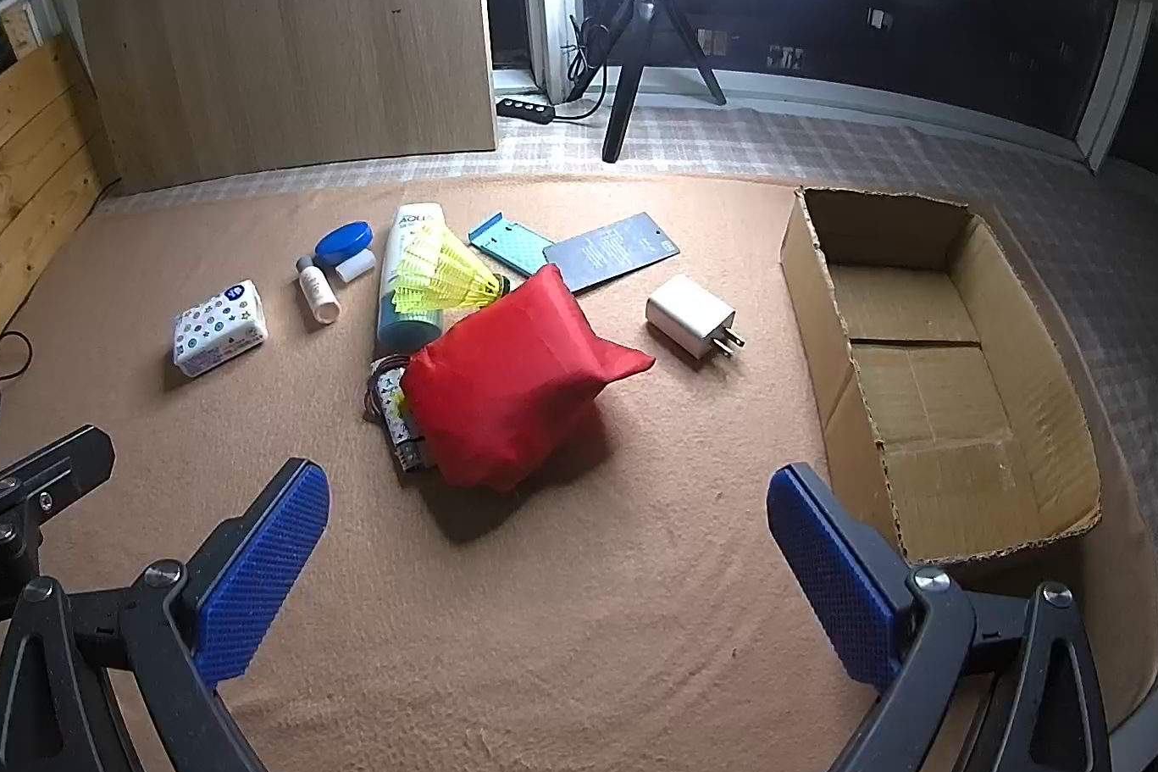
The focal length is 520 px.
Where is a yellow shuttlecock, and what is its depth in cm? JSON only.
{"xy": [456, 278], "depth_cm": 30.8}
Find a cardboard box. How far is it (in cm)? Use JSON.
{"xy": [959, 446], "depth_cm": 23.4}
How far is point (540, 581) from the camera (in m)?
0.225
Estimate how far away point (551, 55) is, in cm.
50.4
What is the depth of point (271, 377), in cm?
32.1
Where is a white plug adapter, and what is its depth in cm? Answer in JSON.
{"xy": [691, 316], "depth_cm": 30.1}
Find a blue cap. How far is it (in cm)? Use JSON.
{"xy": [347, 240], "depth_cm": 38.1}
